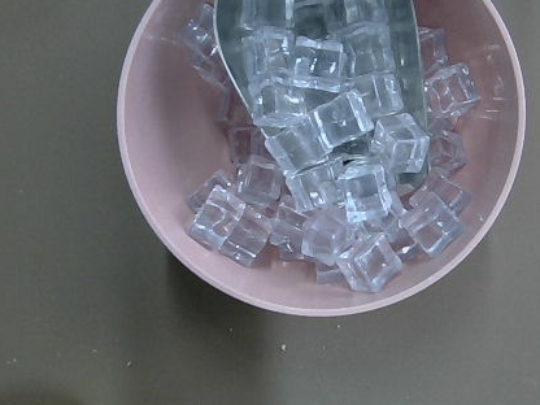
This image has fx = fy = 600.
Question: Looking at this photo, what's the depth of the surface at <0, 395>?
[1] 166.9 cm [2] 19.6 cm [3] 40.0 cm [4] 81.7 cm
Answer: 3

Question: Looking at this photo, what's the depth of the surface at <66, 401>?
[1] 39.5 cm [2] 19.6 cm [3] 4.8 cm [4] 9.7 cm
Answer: 1

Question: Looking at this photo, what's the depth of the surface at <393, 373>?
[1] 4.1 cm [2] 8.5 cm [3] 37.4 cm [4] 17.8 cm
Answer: 3

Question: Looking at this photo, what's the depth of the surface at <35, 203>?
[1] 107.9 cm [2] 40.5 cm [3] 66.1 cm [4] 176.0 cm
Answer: 2

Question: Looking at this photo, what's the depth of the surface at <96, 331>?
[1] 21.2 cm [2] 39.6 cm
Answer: 2

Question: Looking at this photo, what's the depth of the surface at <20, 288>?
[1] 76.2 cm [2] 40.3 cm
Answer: 2

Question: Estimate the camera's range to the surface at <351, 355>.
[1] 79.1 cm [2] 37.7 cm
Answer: 2

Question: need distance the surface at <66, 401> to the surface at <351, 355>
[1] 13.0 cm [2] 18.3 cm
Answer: 2

